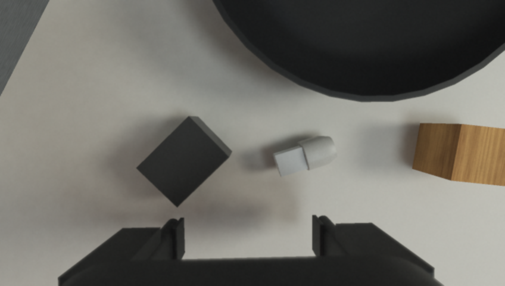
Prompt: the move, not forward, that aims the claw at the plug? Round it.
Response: Move 1 in to the right and 2 in up.

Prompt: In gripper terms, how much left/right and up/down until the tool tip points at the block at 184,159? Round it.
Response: Needs 1 in to the left and 2 in up to point at the block at 184,159.

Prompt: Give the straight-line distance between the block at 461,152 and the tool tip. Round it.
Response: 5 in from the fingertips.

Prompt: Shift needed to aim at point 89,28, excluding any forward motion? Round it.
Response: Translate 4 in to the left and 5 in up.

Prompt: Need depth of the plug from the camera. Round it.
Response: Somewhere near 6 in.

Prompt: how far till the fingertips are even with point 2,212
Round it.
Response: About 1 in.

